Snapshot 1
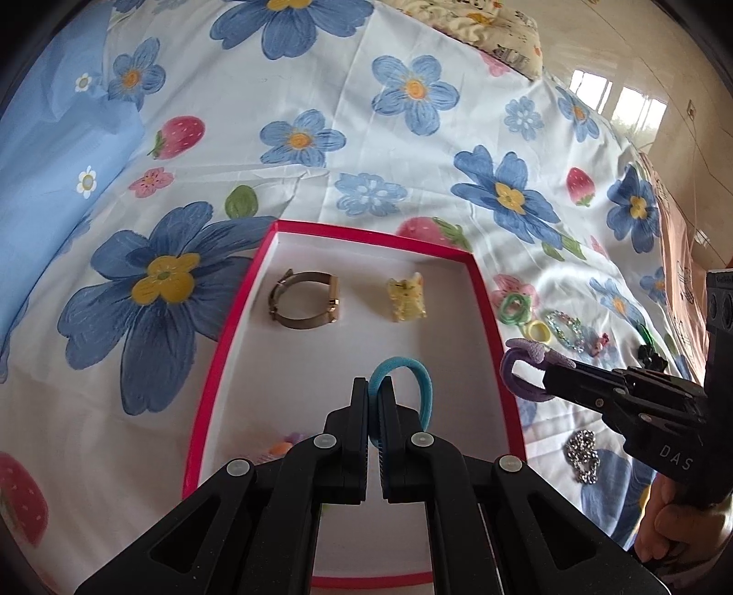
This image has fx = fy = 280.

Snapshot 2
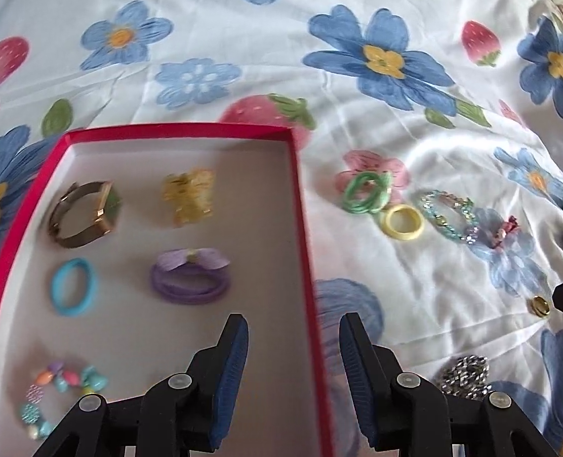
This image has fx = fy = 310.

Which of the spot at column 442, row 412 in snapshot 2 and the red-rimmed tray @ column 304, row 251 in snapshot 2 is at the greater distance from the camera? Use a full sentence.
From the camera's viewpoint, the farther of the spot at column 442, row 412 in snapshot 2 and the red-rimmed tray @ column 304, row 251 in snapshot 2 is the red-rimmed tray @ column 304, row 251 in snapshot 2.
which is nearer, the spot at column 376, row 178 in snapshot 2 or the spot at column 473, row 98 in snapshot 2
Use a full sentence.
Of the spot at column 376, row 178 in snapshot 2 and the spot at column 473, row 98 in snapshot 2, the one in front from the camera's view is the spot at column 376, row 178 in snapshot 2.
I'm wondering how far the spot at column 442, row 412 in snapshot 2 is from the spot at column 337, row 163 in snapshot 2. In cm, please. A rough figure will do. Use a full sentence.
The Euclidean distance from the spot at column 337, row 163 in snapshot 2 to the spot at column 442, row 412 in snapshot 2 measures 27 cm.
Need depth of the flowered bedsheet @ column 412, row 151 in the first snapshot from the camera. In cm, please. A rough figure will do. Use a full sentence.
The flowered bedsheet @ column 412, row 151 in the first snapshot lies at roughly 46 cm from the camera.
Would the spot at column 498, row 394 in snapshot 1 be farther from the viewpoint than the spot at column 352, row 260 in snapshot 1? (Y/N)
N
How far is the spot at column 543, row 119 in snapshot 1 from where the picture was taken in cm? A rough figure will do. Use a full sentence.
From the lens, the spot at column 543, row 119 in snapshot 1 is about 45 cm away.
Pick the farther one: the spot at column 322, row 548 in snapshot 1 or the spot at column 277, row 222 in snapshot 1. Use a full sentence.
Given the spot at column 322, row 548 in snapshot 1 and the spot at column 277, row 222 in snapshot 1, the farther one from the lens is the spot at column 277, row 222 in snapshot 1.
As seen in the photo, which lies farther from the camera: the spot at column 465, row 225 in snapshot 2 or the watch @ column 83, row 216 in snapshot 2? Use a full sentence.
Between the spot at column 465, row 225 in snapshot 2 and the watch @ column 83, row 216 in snapshot 2, the one lying at greater depth is the spot at column 465, row 225 in snapshot 2.
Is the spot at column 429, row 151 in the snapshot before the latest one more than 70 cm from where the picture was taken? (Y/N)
N
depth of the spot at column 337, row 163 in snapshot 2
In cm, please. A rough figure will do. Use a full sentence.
Along the camera's viewing axis, the spot at column 337, row 163 in snapshot 2 is 31 cm out.
